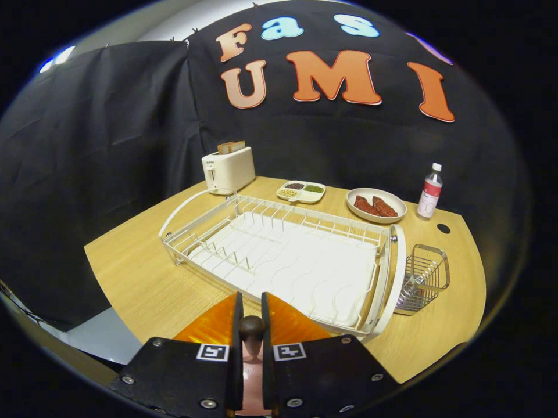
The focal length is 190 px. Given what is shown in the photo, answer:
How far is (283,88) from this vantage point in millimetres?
643

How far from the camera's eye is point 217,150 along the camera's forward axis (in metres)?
1.00

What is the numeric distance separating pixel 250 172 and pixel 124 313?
2.166 ft

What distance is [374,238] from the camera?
39.3 centimetres

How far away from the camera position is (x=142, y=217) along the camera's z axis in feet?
1.80

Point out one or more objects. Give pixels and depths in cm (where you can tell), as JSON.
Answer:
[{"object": "orange plate", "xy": [213, 327], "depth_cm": 8.0}, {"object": "wire basket", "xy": [424, 277]}, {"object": "white wire dish rack", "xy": [279, 255]}, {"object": "bottle", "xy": [430, 193]}, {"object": "white toaster", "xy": [228, 169], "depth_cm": 59.2}, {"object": "spoon", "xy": [251, 330], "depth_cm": 8.0}]

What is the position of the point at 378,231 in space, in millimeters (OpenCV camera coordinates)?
(194, 46, 332)

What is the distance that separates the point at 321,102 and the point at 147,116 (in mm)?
860

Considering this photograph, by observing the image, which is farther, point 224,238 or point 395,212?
point 395,212

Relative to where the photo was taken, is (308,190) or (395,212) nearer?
(395,212)

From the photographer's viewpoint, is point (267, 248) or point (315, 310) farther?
point (267, 248)

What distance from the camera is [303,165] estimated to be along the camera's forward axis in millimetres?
795

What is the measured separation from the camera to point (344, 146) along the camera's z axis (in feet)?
2.17

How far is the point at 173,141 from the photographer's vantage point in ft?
2.90

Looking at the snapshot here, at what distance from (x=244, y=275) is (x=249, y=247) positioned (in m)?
0.09

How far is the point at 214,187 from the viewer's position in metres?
0.63

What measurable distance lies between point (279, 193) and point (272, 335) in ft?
1.83

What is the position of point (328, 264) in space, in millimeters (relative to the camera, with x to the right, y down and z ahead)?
(92, 112, 321)
